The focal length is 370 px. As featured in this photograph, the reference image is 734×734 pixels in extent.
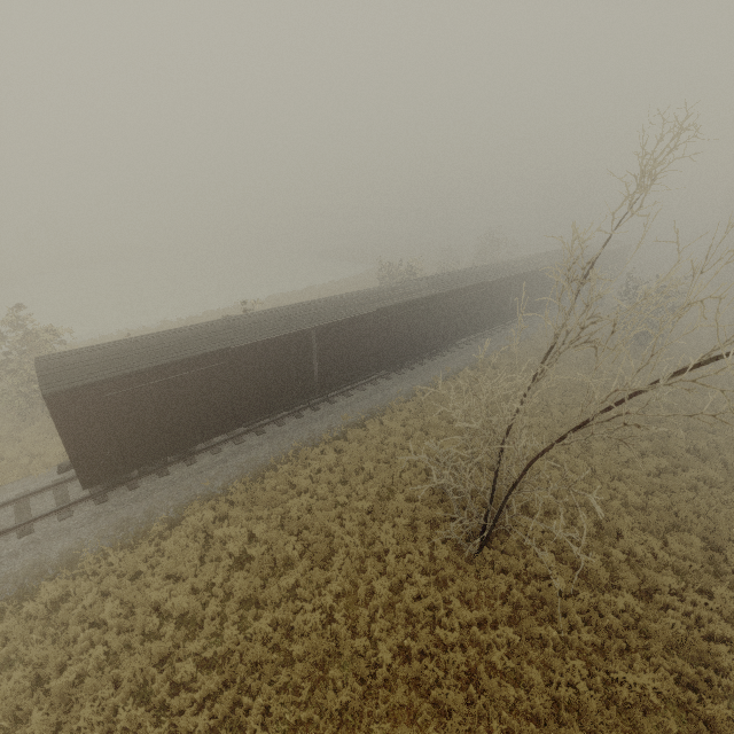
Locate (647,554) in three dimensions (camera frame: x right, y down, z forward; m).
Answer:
(8.98, 6.01, 11.76)

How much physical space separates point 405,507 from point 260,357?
8.09 meters

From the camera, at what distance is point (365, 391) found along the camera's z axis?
20547 mm

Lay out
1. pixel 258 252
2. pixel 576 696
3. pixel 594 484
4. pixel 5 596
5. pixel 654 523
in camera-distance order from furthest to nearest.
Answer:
pixel 258 252 → pixel 594 484 → pixel 654 523 → pixel 5 596 → pixel 576 696

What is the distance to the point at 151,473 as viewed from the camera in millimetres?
14422

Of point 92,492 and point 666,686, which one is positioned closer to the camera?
point 666,686

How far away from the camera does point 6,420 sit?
18.3 m

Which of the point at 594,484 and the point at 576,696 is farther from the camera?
the point at 594,484

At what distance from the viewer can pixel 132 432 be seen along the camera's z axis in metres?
12.6

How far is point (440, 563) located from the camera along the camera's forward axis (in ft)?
38.4

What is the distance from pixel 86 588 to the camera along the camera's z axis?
10.7 metres

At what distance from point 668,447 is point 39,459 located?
91.5ft

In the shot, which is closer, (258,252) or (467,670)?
(467,670)

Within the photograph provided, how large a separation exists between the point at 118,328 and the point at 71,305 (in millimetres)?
11774

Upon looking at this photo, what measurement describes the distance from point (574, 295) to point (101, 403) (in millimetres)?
13531

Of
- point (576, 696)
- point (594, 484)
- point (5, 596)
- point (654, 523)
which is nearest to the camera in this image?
point (576, 696)

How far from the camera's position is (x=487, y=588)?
1111 cm

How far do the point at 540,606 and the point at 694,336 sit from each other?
3005 centimetres

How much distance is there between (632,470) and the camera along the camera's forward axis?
1513 cm

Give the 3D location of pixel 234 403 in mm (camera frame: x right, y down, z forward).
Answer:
(-5360, 1462, 14852)

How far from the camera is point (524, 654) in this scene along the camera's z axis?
955 cm
